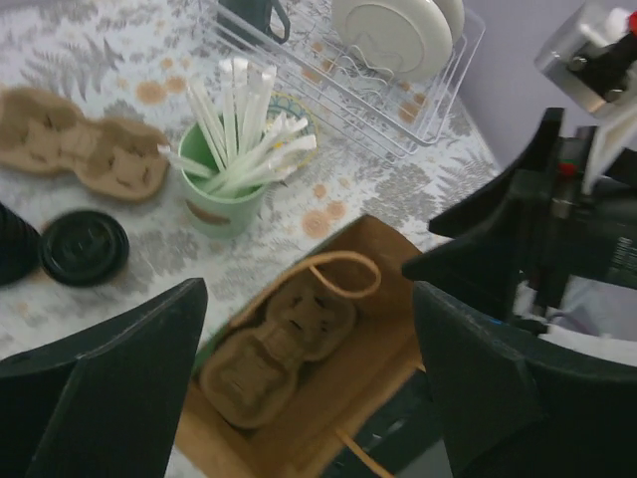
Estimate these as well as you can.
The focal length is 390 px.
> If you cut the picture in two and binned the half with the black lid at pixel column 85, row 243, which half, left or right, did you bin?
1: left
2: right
1: left
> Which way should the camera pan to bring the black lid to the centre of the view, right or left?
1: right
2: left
2: left
